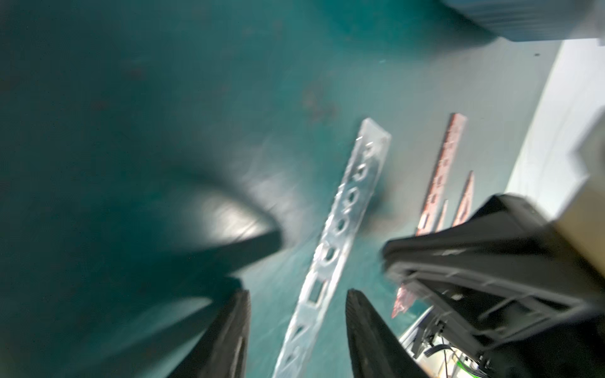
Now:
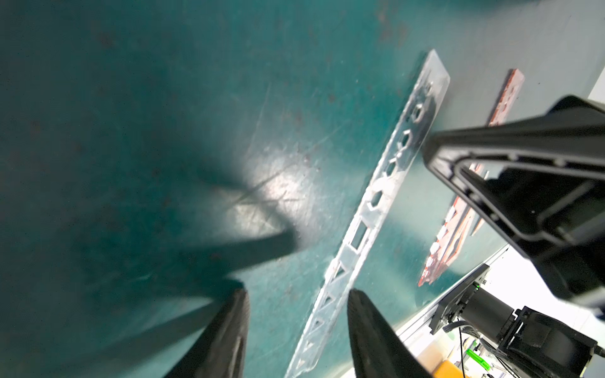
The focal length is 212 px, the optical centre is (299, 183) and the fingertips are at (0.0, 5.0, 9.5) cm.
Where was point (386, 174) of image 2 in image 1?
[337, 229]
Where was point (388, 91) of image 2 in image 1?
[326, 160]
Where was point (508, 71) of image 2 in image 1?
[450, 114]
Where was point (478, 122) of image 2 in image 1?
[427, 162]
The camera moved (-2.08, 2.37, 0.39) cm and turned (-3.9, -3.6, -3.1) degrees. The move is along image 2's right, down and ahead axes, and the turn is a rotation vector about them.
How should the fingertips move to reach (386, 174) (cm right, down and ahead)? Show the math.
Same point in image 1: (337, 229)
Lens distortion: small, but non-square pixels can throw off triangulation
Depth ≈ 12.4 cm
Right of the camera = (x - centre x) × depth / focal length = (386 - 299) × 12.4 / 212 = 5.1 cm
Down from the camera = (y - centre y) × depth / focal length = (174 - 183) × 12.4 / 212 = -0.5 cm
From the fingertips = (right, down, depth) - fingertips = (5.1, -0.5, 12.4) - (0.0, 5.0, 9.5) = (5.1, -5.5, 2.9) cm
Between the fingers? no
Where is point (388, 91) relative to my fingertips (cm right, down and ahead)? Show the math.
Same point in image 1: (326, 160)
Lens distortion: small
Corrected for the turn = (326, 160) rotated by (3.9, 3.6, 3.1) degrees = (342, 147)
Parallax in y = 147 - 91 = 56 px
Pixels from centre = 147 - 183 = -36 px
Depth = (focal length × move down - pixels from centre × move ahead) / parallax = (212 × 2.37 - (-36) × 0.39) / 56 = (502.44 - (-14.04)) / 56 = 516.48 / 56 = 9.2 cm
Right of the camera ≈ 3.9 cm
Down from the camera ≈ -3.8 cm
From the fingertips = (right, down, depth) - fingertips = (3.9, -3.8, 9.2) - (0.0, 5.0, 9.5) = (3.9, -8.8, -0.3) cm
Between the fingers? no
